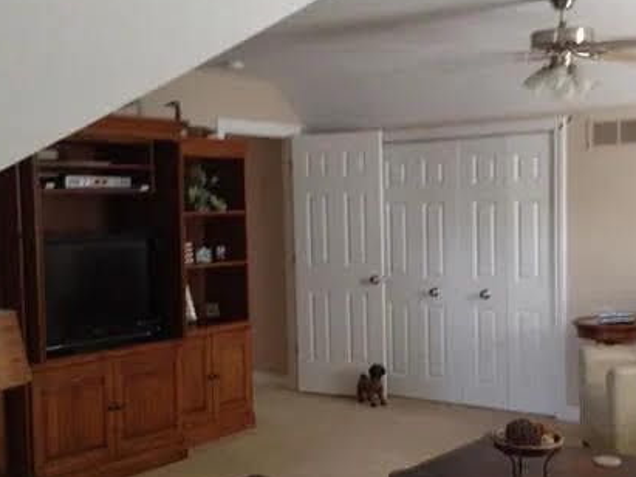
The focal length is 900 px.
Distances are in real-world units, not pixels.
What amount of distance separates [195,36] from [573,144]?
13.4 ft

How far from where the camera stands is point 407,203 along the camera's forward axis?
6639mm

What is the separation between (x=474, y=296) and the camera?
20.8ft

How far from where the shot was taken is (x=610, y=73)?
5444mm

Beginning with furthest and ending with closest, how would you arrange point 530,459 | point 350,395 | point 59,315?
point 350,395, point 59,315, point 530,459

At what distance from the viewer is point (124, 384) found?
4836 mm

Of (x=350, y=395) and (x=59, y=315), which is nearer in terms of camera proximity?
(x=59, y=315)

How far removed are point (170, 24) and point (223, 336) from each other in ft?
11.6

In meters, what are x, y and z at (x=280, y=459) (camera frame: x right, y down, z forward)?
(-0.21, 1.26, 5.11)

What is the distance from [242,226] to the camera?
5.81m

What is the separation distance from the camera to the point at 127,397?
15.9 ft

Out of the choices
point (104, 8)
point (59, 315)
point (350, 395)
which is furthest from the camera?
point (350, 395)

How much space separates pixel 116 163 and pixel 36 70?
10.1 feet

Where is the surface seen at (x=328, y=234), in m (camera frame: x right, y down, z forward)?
(0.08, -0.03, 6.85)

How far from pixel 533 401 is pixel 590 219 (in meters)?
1.31

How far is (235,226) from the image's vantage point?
5.82 meters

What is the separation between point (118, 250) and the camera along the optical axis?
5.00m

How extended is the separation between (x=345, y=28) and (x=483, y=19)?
2.44 feet

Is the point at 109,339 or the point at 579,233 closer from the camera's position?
the point at 109,339

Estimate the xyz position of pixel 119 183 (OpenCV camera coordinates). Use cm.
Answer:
(-109, -30, 502)

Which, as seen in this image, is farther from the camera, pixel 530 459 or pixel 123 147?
pixel 123 147

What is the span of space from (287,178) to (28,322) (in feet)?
10.1

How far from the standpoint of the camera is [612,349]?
5.02m
